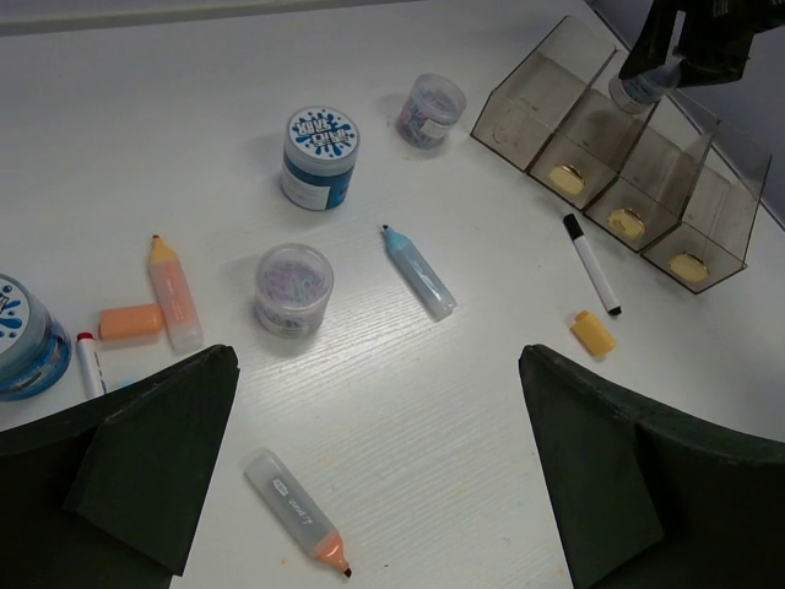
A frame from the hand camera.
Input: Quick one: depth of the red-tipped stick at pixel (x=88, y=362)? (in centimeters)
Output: Roughly 33.5 centimeters
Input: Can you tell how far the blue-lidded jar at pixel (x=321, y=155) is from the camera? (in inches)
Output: Roughly 15.7 inches
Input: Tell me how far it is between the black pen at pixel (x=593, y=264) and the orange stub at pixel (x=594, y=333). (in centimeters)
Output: Roughly 8.8 centimeters
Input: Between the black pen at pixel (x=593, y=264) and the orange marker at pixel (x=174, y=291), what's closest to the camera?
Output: The orange marker
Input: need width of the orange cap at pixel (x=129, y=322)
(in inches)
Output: Roughly 0.9 inches
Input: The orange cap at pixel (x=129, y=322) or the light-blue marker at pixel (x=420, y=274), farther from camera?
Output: The light-blue marker
